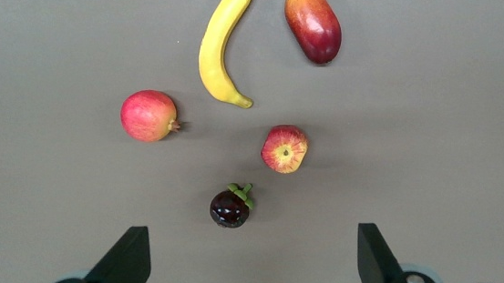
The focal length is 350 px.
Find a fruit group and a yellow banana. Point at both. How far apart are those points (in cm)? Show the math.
Fruit group: at (310, 17), depth ≈ 47.8 cm
Yellow banana: at (233, 5), depth ≈ 50.2 cm
Difference in the image plane ≈ 10.9 cm
Depth difference = 50.2 − 47.8 = 2.4 cm
Straight-line distance = √(difference in the image plane² + depth difference²) = √(10.9² + 2.4²) = 11.2 cm
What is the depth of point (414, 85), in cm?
54.2
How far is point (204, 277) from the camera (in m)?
0.611
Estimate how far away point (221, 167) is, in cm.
57.6
